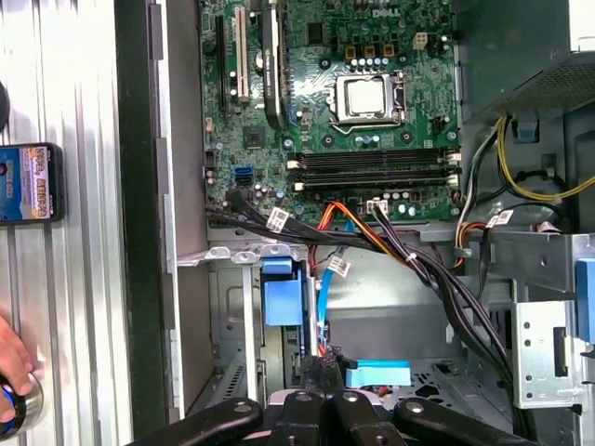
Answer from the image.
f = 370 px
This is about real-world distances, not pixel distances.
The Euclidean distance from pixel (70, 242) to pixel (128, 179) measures 23.4 cm.
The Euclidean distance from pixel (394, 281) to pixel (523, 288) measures 13.1 cm.
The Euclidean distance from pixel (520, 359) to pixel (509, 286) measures 17.0 cm.
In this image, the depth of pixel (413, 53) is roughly 35.1 cm.
